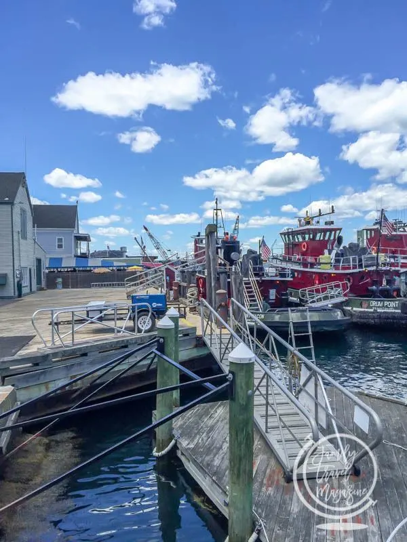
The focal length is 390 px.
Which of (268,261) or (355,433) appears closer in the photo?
(355,433)

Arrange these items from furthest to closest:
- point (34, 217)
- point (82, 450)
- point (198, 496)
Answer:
1. point (34, 217)
2. point (82, 450)
3. point (198, 496)

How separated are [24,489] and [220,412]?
3630mm

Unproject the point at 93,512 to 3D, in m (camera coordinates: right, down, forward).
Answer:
(-1.68, 3.70, 5.95)

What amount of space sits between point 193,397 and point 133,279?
34.9 meters

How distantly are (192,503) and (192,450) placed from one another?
754 millimetres

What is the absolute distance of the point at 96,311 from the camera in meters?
12.8

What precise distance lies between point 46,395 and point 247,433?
2.91 m

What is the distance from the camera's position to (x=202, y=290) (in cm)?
2039

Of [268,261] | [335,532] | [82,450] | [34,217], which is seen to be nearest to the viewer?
[335,532]

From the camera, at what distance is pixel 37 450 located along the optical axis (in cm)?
748

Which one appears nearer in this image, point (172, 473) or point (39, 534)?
point (39, 534)

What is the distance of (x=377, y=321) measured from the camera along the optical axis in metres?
21.6

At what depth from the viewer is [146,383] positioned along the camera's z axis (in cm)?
1096

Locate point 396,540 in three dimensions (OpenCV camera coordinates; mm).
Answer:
(2051, 2873, 4129)

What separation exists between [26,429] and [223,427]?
4476mm

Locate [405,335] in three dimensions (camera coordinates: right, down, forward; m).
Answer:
(10.85, 3.45, 20.89)

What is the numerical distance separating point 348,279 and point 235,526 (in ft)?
76.6

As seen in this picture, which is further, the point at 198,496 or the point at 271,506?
the point at 198,496

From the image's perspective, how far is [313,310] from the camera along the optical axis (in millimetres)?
19938

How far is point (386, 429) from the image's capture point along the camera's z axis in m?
6.78

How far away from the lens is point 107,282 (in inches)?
1592

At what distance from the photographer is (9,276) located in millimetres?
27078
